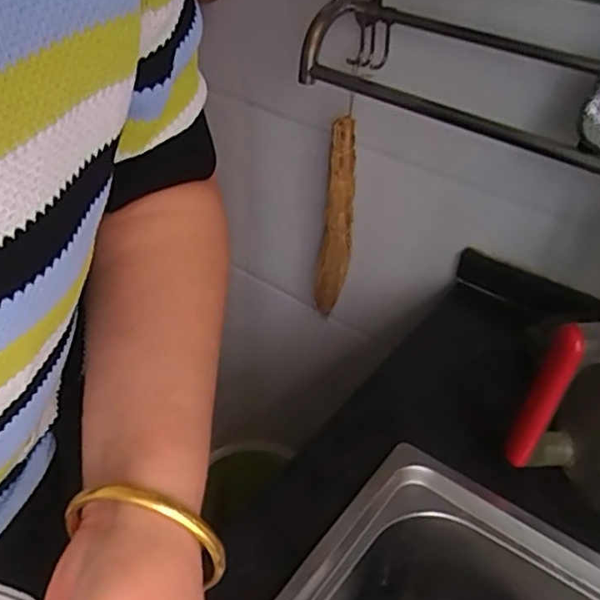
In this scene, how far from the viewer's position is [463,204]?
757 millimetres

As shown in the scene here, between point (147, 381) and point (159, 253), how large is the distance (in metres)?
0.076

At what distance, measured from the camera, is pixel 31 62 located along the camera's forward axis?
7.47 inches

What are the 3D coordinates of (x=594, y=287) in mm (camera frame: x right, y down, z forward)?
(317, -12, 716)

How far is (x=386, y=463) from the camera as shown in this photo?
57.6 cm

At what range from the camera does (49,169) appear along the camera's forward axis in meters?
0.200

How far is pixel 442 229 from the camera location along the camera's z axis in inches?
31.18

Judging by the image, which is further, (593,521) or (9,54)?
(593,521)

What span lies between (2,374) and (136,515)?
0.069 meters

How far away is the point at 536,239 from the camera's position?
721 millimetres

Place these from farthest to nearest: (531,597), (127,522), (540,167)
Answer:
(540,167) > (531,597) > (127,522)

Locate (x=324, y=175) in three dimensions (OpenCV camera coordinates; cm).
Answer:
(2.9, -15.6, 81.7)

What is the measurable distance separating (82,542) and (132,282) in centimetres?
12.4

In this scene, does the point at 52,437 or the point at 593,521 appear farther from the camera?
the point at 593,521

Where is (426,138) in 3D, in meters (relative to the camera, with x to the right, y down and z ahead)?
(0.140, -0.179, 0.739)

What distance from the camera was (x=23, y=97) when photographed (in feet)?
0.619

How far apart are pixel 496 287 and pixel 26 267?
2.117ft

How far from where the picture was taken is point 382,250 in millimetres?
871

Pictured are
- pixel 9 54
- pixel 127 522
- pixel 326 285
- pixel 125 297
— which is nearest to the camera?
pixel 9 54

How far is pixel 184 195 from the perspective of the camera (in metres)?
0.342

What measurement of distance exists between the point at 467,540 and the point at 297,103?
0.515 metres

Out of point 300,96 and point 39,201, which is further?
point 300,96
